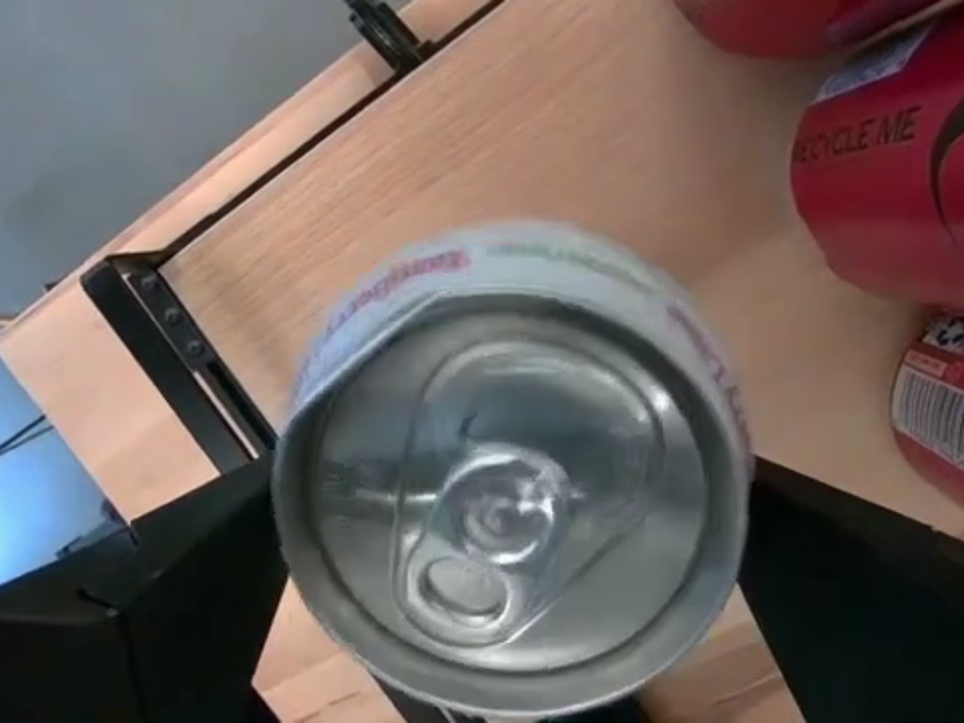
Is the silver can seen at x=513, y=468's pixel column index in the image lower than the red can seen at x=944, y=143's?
Yes
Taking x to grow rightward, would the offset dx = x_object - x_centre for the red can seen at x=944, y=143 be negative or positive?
Positive
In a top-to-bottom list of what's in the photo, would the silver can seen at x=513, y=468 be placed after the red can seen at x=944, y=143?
Yes
